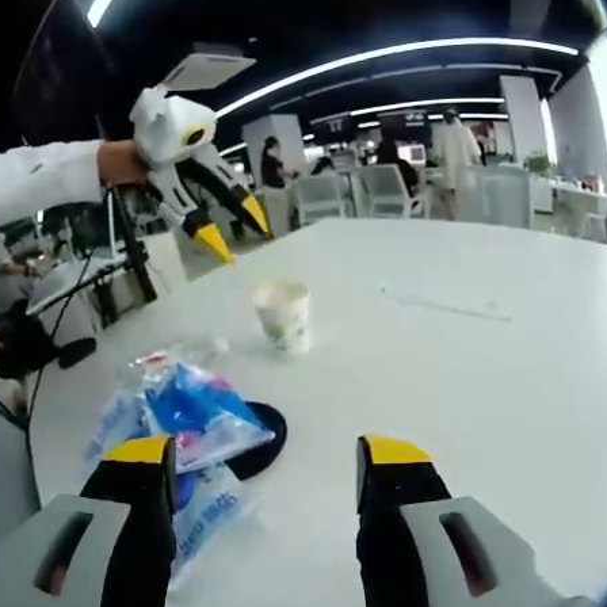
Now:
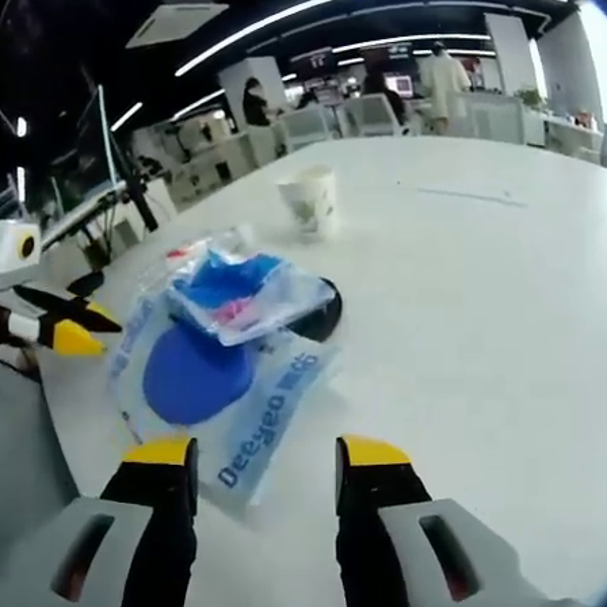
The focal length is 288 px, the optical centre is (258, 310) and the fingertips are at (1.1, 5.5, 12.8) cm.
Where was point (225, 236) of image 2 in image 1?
[200, 344]
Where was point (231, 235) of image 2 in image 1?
[205, 343]
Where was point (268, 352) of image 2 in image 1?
[205, 482]
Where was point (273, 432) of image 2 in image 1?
[191, 548]
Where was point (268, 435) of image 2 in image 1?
[188, 548]
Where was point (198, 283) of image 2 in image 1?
[165, 397]
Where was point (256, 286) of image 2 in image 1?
[202, 428]
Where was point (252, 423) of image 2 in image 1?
[182, 535]
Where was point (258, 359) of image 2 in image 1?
[196, 484]
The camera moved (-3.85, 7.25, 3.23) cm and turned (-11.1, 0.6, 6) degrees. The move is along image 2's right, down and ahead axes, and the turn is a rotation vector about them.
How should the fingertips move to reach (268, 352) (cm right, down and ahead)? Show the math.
Same point in image 1: (205, 482)
Lens distortion: too large to triangulate
Estimated depth ~ 18.6 cm
Right of the camera = (x - centre x) * depth / focal length = (268 - 258) * 18.6 / 288 = 0.6 cm
Down from the camera = (y - centre y) * depth / focal length = (352 - 310) * 18.6 / 288 = 2.7 cm
From the fingertips = (right, down, depth) - fingertips = (0.6, 2.7, 18.6) - (1.1, 5.5, 12.8) = (-0.5, -2.8, 5.8) cm
Would the fingertips close on that exact spot? no
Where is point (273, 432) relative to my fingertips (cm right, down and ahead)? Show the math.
Same point in image 1: (191, 548)
Lens distortion: too large to triangulate
Estimated depth ~ 13.3 cm
Right of the camera ~ 0.7 cm
Down from the camera ~ 6.1 cm
From the fingertips = (right, down, depth) - fingertips = (0.7, 6.1, 13.3) - (1.1, 5.5, 12.8) = (-0.4, 0.6, 0.5) cm
Would the fingertips close on that exact spot? maybe
